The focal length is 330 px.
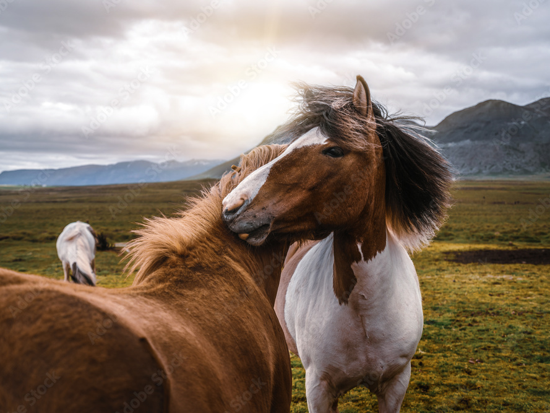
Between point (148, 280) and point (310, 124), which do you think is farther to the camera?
point (310, 124)

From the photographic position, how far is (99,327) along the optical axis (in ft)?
3.56

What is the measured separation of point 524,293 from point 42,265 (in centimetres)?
1920

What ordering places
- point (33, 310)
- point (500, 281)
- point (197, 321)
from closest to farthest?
point (33, 310)
point (197, 321)
point (500, 281)

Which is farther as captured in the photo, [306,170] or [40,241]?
[40,241]

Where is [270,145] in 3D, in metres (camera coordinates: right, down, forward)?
(-0.03, -0.46, 2.51)

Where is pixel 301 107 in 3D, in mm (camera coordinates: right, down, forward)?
(206, -762, 2573)

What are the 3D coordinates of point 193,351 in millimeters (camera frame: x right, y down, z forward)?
(-330, 586, 1361)

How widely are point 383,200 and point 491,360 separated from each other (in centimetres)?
578

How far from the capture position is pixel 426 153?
2.70m

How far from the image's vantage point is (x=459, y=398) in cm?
510

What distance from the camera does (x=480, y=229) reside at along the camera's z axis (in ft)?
81.8

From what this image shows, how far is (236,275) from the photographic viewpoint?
6.36 feet

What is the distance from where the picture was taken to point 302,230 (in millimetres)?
2240

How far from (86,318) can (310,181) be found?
1460 mm

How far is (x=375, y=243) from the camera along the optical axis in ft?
8.55

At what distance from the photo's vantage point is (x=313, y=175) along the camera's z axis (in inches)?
85.8

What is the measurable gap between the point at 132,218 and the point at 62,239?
88.6 feet

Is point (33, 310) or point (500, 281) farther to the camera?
point (500, 281)

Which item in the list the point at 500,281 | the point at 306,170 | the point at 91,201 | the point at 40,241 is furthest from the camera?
the point at 91,201

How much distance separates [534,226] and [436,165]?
93.1 ft

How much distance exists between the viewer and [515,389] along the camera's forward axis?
5.29 metres

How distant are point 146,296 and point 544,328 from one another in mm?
9399
